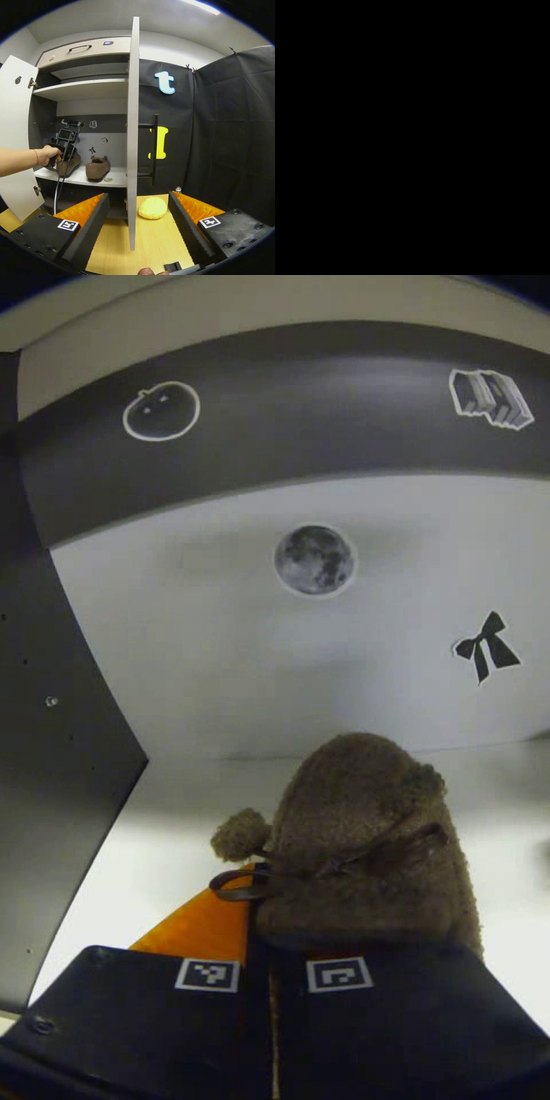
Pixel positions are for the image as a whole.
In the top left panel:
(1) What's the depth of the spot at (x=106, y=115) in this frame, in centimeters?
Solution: 69.9 centimeters
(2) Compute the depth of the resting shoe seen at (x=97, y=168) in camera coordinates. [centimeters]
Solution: 45.8 centimeters
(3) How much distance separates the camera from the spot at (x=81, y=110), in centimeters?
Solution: 68.0 centimeters
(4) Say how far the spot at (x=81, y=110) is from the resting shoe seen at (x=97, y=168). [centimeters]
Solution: 43.9 centimeters
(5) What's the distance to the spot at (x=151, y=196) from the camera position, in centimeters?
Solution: 92.4 centimeters
